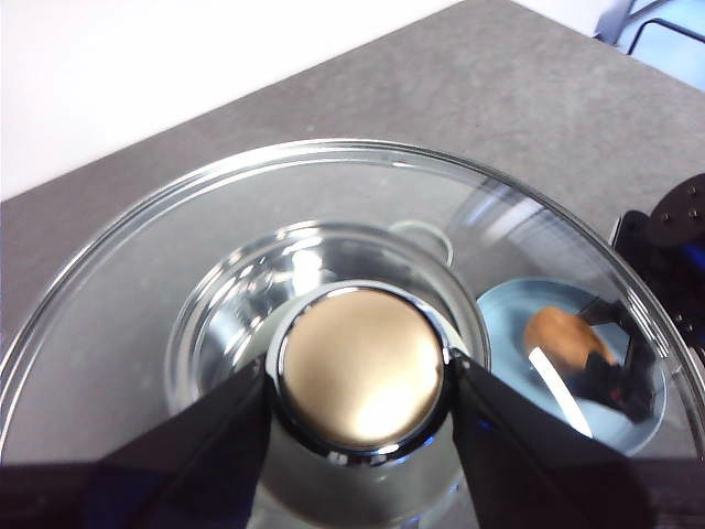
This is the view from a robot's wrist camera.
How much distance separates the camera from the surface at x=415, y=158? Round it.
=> 26 cm.
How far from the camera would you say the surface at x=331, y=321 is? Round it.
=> 12 cm.
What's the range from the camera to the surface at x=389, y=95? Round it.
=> 81 cm.
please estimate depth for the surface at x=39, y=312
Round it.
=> 19 cm.
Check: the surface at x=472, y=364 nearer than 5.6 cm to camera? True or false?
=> False.
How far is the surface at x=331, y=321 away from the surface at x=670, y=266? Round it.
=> 31 cm.
